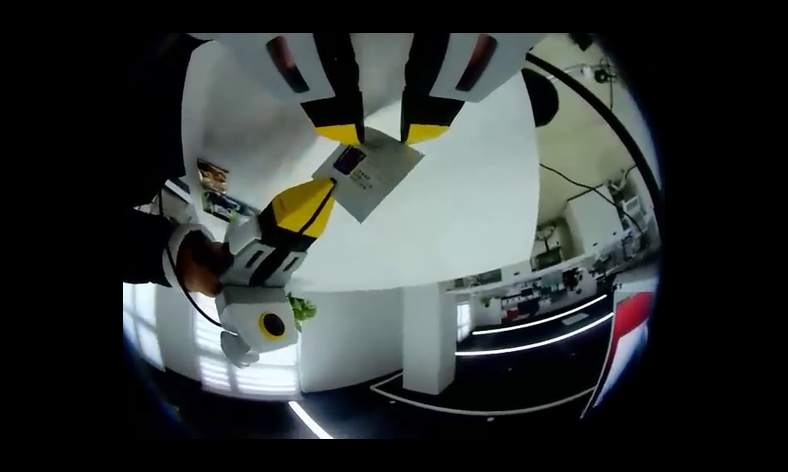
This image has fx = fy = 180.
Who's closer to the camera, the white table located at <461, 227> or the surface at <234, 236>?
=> the surface at <234, 236>
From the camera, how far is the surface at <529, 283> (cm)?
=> 319 cm
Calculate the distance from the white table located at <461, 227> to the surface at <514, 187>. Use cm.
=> 14 cm
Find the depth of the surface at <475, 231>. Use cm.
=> 35 cm
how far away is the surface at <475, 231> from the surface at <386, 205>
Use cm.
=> 21 cm
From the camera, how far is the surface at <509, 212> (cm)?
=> 28 cm
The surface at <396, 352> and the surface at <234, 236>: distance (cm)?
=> 413 cm
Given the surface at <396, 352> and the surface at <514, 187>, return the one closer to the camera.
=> the surface at <514, 187>
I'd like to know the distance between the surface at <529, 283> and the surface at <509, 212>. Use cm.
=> 466 cm
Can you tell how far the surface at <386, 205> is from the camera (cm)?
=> 26 cm
